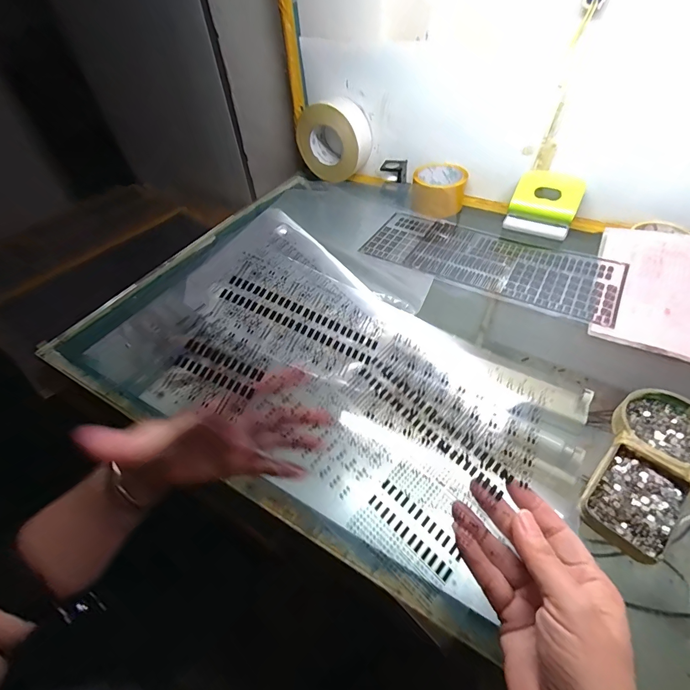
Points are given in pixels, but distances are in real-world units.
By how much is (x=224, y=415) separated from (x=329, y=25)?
0.74 meters

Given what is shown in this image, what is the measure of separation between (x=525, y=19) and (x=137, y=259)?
1.21 m

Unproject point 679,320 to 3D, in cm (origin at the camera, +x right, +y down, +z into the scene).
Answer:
(42.8, -3.1, 46.2)

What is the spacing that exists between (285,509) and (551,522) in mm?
222

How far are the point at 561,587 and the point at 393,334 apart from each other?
0.642 feet

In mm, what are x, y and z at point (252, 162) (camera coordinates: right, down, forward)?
(-263, -520, 1030)

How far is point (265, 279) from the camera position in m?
0.31

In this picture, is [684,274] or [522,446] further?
[684,274]

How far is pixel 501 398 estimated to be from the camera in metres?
0.29

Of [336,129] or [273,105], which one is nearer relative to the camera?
[336,129]

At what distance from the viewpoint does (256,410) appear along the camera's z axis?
269mm

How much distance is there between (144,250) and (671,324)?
1328mm

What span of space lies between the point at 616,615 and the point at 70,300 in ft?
4.55

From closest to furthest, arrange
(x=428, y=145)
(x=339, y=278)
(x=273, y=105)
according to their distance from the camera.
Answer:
(x=339, y=278)
(x=428, y=145)
(x=273, y=105)

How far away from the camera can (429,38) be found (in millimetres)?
722

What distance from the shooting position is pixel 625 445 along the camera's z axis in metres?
0.34

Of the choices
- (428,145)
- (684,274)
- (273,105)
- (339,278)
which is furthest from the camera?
(273,105)

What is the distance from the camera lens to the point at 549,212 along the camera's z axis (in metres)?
0.58

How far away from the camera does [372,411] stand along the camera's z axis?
278 mm

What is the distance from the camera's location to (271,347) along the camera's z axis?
0.940ft

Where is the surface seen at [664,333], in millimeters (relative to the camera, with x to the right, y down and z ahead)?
(396, -14, 448)

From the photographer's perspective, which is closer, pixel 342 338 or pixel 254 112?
pixel 342 338

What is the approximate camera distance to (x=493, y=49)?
0.79 m
